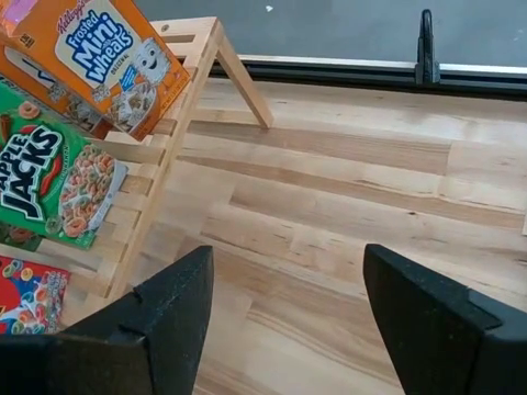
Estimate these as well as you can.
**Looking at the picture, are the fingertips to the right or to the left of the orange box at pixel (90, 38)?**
Right.

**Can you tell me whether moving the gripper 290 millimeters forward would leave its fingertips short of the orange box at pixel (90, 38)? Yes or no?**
No.

